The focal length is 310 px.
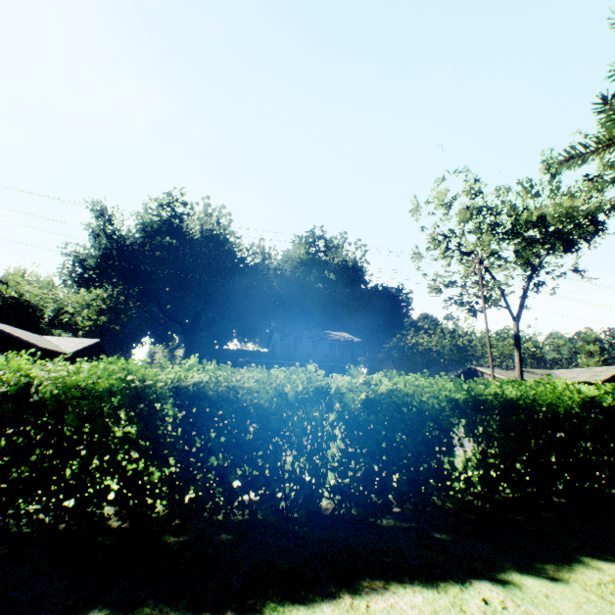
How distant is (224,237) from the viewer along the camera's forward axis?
56.1m

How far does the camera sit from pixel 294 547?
3212 millimetres

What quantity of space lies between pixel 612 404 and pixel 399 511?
390cm

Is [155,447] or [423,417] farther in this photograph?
[423,417]

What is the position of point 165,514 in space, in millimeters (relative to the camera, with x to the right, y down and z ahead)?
(-1389, 2034, 3101)

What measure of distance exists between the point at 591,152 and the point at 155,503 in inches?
207

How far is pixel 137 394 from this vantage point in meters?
3.48

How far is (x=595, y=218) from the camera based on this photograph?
2784 centimetres

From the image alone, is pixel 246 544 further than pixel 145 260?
No

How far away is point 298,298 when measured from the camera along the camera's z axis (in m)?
64.3

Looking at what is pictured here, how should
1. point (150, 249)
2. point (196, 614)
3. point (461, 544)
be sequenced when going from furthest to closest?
point (150, 249) → point (461, 544) → point (196, 614)

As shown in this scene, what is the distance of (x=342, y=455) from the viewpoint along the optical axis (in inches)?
152

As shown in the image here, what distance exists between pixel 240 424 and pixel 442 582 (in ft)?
7.67

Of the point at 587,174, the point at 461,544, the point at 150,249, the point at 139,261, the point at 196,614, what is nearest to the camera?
the point at 196,614

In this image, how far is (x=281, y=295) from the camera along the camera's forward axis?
66085mm

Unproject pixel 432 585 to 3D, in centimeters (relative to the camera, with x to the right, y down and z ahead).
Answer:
(105, 233, 264)

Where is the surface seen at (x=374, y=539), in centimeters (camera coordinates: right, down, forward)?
(74, 255, 347)

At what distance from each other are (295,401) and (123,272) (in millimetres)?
56430

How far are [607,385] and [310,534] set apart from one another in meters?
6.33

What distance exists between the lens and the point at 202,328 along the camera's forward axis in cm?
6164

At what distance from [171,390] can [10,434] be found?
1.45 metres

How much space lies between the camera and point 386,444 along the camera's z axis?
3.96 m

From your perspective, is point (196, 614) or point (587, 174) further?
point (587, 174)
